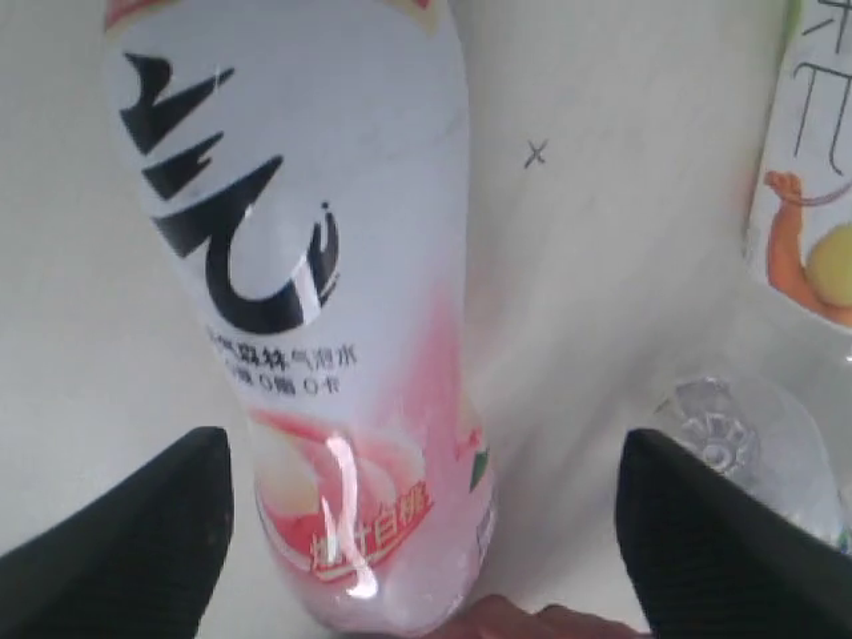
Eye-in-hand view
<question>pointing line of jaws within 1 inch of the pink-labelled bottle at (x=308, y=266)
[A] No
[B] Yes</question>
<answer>A</answer>
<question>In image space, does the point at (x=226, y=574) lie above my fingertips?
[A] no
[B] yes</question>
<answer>A</answer>
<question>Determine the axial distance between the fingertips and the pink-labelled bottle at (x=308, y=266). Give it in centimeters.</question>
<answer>0.8 centimeters</answer>
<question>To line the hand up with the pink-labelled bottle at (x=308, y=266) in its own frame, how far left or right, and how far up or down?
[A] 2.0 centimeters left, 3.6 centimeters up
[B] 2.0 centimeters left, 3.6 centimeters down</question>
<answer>A</answer>
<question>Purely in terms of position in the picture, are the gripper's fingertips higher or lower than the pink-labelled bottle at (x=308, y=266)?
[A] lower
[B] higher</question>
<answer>A</answer>
